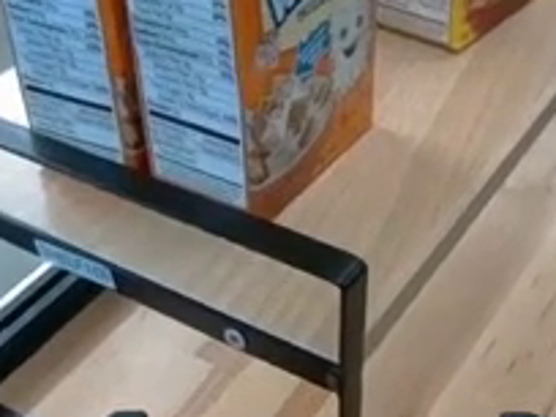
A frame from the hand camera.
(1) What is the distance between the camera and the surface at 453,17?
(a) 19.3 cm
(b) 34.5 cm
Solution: (b)
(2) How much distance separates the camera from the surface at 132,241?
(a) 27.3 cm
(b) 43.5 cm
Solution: (a)
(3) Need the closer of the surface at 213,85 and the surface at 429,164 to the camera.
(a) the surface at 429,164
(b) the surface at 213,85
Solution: (b)
